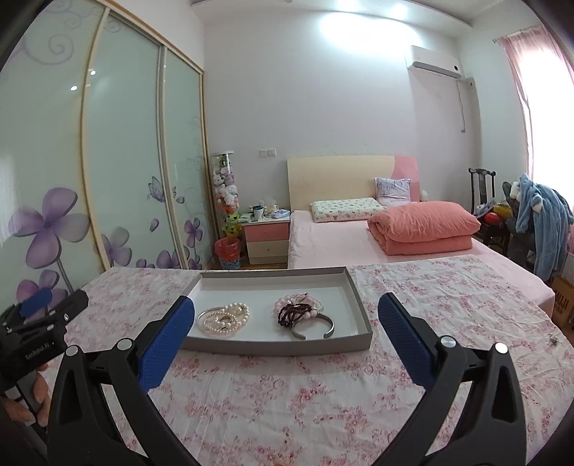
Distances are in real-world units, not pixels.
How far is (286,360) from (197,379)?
5.06 inches

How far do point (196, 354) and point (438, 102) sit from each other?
3.191 metres

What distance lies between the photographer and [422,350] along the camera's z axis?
0.060 meters

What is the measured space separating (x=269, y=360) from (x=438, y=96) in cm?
317.3

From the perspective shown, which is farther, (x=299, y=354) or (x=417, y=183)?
(x=417, y=183)

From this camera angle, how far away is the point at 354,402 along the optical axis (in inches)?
7.48

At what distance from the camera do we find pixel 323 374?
23.9 cm

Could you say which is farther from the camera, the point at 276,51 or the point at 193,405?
the point at 276,51

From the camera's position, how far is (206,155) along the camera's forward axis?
2269 millimetres

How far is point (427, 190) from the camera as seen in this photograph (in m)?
2.275

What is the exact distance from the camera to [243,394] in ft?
0.702

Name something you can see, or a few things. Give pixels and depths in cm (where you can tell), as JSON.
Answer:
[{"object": "open metal cuff", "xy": [313, 326], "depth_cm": 33.3}, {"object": "shallow grey tray", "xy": [359, 308], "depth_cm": 33.5}, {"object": "pearl strand", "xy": [224, 316]}, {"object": "pink bead bracelet", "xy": [298, 305]}, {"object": "floral-clothed counter", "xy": [323, 394], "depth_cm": 20.9}]

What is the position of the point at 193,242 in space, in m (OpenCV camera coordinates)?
(-0.871, 0.094, 1.950)

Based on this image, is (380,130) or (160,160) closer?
(160,160)

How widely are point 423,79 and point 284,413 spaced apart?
10.433ft

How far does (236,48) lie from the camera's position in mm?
1890

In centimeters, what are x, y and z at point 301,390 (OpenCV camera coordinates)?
(1.7, 19.0, 21.8)

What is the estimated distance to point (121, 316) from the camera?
0.352 metres
